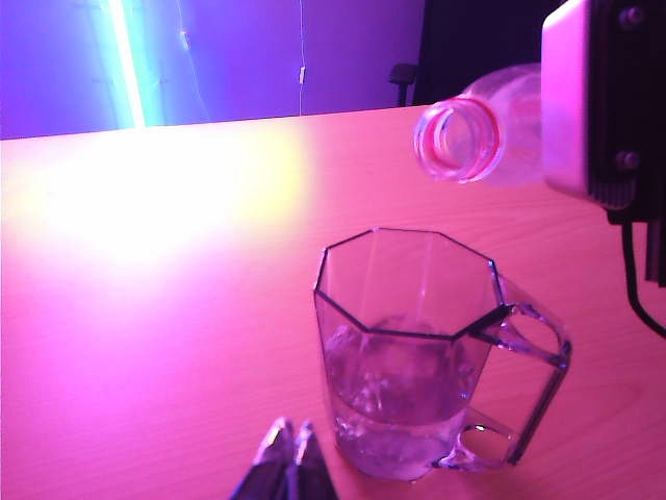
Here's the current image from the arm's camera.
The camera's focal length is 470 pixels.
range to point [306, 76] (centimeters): 181
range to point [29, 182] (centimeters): 51
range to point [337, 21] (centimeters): 175
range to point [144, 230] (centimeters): 43
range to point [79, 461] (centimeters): 24
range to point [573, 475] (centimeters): 24
